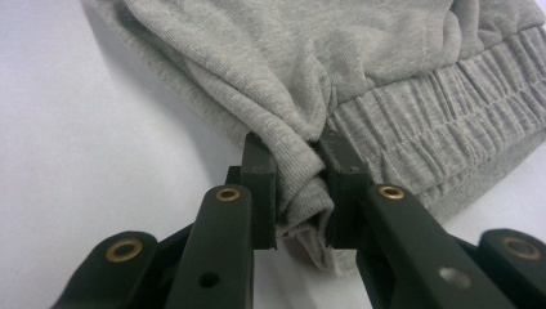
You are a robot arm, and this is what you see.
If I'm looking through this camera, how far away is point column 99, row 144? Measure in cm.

Roughly 11.4 cm from the viewpoint.

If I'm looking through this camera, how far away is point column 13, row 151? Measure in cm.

Roughly 10.6 cm from the viewpoint.

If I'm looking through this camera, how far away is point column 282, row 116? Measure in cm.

Roughly 8.6 cm from the viewpoint.

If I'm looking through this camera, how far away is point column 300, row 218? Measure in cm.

Roughly 7.7 cm from the viewpoint.

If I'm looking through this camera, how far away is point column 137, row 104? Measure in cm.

Roughly 12.5 cm from the viewpoint.

